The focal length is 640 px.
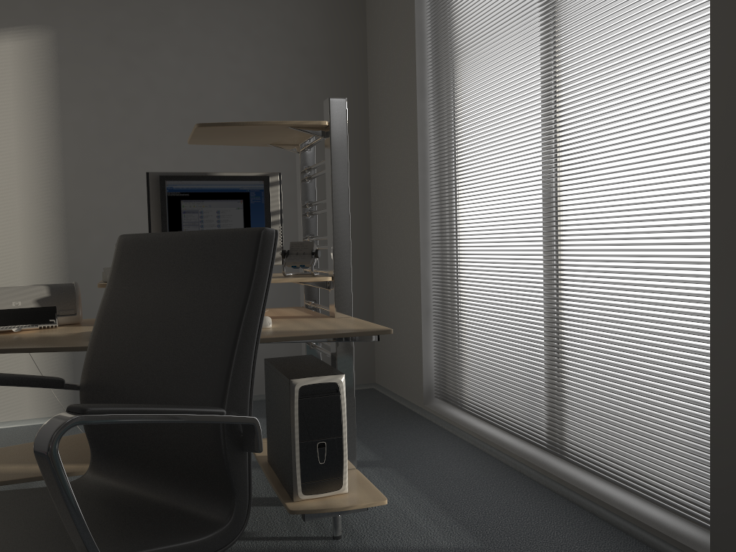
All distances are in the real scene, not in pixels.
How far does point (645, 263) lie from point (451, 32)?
173 cm

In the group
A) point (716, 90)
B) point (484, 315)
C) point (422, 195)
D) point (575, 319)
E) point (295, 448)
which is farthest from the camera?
point (422, 195)

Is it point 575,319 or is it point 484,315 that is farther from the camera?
point 484,315

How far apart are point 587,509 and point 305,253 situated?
4.69 feet

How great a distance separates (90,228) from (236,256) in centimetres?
296

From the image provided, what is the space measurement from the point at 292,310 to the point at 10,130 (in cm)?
220

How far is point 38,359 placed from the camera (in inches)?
149

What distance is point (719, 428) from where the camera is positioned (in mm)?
1839

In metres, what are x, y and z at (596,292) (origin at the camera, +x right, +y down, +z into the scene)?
(0.86, 0.06, 2.40)

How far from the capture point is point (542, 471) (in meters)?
2.67

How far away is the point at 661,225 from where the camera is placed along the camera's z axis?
2.09 m

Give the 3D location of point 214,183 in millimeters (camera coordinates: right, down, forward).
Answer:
(-604, -363, 2508)

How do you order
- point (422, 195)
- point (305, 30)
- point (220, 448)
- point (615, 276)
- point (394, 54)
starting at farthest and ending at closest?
point (305, 30) → point (394, 54) → point (422, 195) → point (615, 276) → point (220, 448)

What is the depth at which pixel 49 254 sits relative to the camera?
3.78 m

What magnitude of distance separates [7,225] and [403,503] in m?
2.80

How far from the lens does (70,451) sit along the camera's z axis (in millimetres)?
2326

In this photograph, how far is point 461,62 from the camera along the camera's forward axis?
11.0 ft

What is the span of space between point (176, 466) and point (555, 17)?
2.25 metres

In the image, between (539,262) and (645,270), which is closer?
(645,270)

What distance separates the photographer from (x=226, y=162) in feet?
13.5

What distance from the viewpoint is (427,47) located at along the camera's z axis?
369 cm

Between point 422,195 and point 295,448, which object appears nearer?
point 295,448

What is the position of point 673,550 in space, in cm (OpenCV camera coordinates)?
(96, 86, 200)
